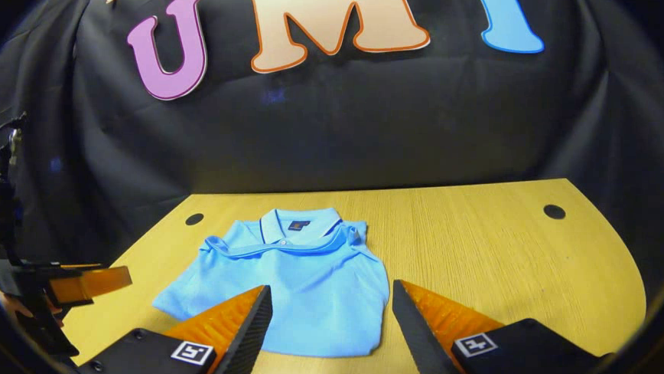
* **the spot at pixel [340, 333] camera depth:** 9.8 inches
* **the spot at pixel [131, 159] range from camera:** 22.6 inches
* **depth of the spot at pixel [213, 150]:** 22.3 inches
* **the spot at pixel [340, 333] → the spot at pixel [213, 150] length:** 21.3 inches
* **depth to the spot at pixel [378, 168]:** 21.0 inches
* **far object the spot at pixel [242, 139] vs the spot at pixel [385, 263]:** The spot at pixel [242, 139]
